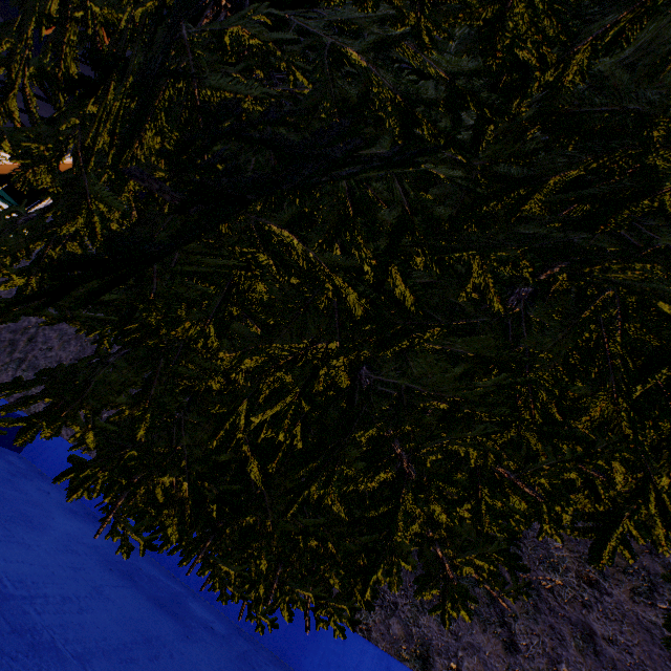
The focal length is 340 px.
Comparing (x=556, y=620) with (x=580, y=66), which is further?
(x=556, y=620)

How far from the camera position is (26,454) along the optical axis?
5539 mm

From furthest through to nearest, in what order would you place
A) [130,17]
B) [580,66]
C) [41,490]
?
[41,490], [580,66], [130,17]

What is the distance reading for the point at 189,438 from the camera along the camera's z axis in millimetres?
1829

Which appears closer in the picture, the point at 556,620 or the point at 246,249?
the point at 246,249

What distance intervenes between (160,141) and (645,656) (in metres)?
4.90

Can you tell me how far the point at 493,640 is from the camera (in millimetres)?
3004

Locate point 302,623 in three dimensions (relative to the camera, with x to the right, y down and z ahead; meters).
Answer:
(-0.33, 2.88, 3.35)

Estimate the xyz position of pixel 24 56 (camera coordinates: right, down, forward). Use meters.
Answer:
(-1.51, -1.35, 1.63)

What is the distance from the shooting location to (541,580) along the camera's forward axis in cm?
317

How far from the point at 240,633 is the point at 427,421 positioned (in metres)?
3.68

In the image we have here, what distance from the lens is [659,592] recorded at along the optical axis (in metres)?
2.94

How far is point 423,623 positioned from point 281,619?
1.41 meters

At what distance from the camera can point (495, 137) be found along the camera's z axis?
171 cm

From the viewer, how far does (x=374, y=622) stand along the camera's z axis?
3266 mm

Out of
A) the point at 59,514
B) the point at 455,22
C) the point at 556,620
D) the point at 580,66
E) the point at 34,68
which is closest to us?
the point at 455,22

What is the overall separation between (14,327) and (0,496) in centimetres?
679

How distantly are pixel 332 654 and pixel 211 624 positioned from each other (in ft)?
3.86

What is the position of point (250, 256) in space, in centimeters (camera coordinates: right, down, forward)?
(-34, -32, 134)

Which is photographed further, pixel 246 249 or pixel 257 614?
pixel 257 614

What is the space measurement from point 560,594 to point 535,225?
11.8 feet

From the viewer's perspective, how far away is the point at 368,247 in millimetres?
1446

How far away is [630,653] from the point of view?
2770 millimetres
